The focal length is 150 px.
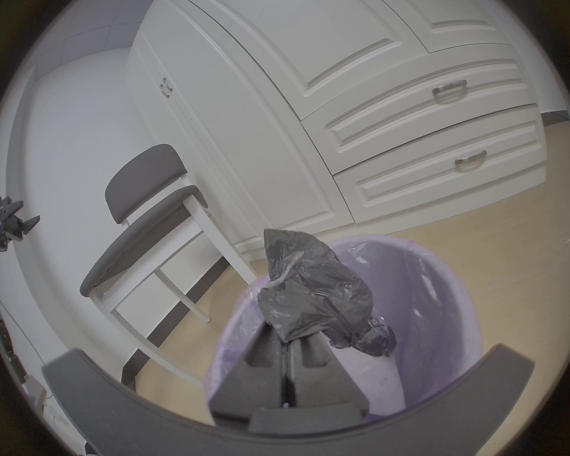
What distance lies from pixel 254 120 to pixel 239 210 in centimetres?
41.5

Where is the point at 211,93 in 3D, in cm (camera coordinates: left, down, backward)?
(27.3, -50.0, -42.3)

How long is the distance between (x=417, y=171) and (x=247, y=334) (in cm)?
51.2

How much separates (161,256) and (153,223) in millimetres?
71

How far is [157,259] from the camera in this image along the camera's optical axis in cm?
25.0

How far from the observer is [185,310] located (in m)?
0.831

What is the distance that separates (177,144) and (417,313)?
3.363ft

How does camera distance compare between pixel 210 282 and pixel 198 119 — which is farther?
pixel 210 282

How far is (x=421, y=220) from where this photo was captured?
1.256 feet

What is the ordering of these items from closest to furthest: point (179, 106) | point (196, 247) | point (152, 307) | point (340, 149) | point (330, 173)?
point (340, 149)
point (330, 173)
point (179, 106)
point (152, 307)
point (196, 247)

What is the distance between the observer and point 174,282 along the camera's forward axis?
0.841 m

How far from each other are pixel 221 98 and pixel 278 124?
0.255 m

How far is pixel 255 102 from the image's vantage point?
397mm

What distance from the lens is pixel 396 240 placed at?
132 mm

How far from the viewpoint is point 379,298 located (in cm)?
15.7

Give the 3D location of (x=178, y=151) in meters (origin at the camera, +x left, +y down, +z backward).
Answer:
(0.568, -0.414, -0.670)

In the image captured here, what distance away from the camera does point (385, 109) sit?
0.271 m

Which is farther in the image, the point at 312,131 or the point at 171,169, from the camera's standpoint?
the point at 171,169

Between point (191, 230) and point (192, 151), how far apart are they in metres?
0.583

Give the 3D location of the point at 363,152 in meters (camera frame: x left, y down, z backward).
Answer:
(-0.212, -0.204, -0.360)

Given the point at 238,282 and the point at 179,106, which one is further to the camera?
the point at 238,282

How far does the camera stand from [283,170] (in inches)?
19.85

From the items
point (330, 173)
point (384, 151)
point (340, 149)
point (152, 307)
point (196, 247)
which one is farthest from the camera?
point (196, 247)
